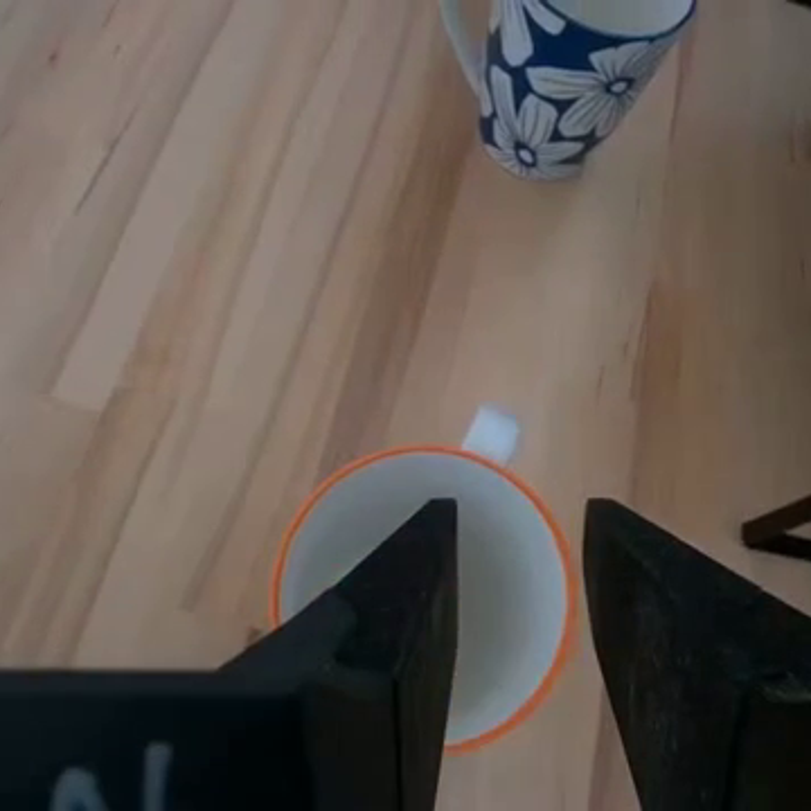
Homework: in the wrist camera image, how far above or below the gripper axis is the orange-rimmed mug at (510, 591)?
The gripper's vertical error to the orange-rimmed mug at (510, 591), expressed in its own frame, is 0.067 m down.
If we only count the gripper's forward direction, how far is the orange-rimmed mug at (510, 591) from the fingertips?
Looking down the gripper's axis, the fingertips are behind the orange-rimmed mug at (510, 591) by 0.087 m.
